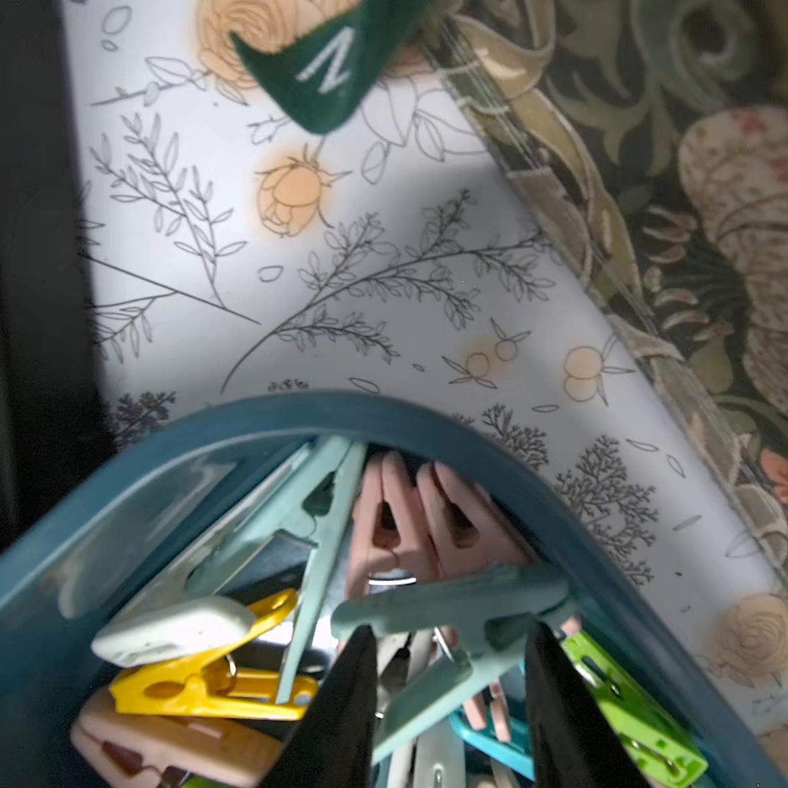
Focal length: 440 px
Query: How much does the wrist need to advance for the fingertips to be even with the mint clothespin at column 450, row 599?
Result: 8mm
